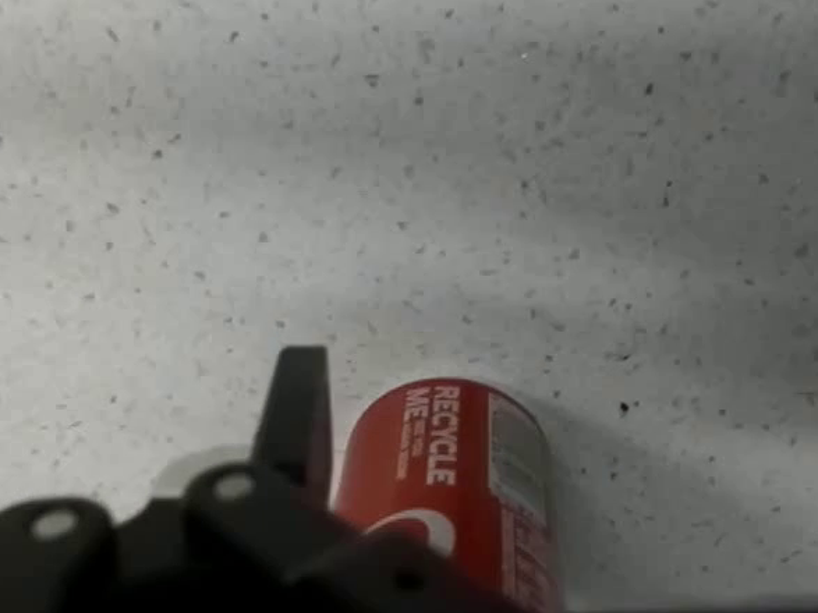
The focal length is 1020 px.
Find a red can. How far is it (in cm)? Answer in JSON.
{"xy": [446, 486], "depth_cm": 23.1}
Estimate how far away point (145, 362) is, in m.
0.280
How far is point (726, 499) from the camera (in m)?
0.288
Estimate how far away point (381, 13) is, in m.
0.234
